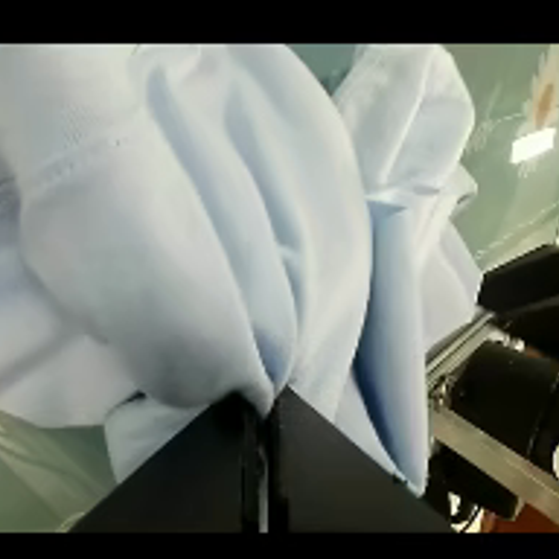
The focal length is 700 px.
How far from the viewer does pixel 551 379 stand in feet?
1.822

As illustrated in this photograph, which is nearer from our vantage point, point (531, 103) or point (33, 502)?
point (33, 502)

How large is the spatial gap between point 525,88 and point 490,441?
0.916 feet

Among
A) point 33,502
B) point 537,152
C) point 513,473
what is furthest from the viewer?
point 537,152

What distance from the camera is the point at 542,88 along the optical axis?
0.599 meters

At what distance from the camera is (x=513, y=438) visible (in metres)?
0.546

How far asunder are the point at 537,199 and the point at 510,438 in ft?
0.872

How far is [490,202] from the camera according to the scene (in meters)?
0.580

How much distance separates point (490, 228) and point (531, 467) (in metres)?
0.202

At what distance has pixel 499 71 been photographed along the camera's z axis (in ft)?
1.647

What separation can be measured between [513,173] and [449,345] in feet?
0.523

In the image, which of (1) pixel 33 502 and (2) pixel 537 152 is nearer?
(1) pixel 33 502

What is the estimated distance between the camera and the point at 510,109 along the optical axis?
1.802 ft

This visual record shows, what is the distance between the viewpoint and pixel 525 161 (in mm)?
626

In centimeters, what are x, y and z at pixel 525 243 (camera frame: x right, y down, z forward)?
(24.9, -3.7, 71.2)

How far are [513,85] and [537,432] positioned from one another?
26.6cm

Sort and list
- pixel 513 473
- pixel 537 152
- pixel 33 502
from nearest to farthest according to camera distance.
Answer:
pixel 33 502 → pixel 513 473 → pixel 537 152

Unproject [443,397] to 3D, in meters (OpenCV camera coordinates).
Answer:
(0.134, 0.096, 0.570)

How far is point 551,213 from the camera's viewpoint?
76.8 cm

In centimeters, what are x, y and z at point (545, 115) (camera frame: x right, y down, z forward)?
(23.8, -14.7, 63.3)

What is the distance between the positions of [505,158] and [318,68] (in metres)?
0.316

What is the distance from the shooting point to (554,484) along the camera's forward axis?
1.660 ft
